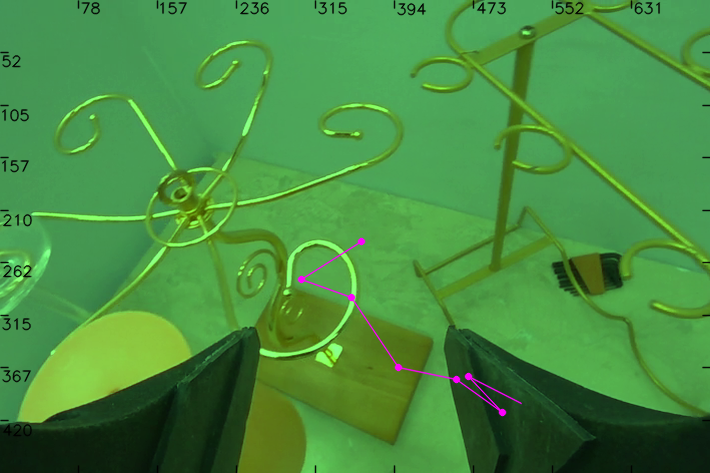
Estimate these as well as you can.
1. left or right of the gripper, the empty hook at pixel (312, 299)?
left
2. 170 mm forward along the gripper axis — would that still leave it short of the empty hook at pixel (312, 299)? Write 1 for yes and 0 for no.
1
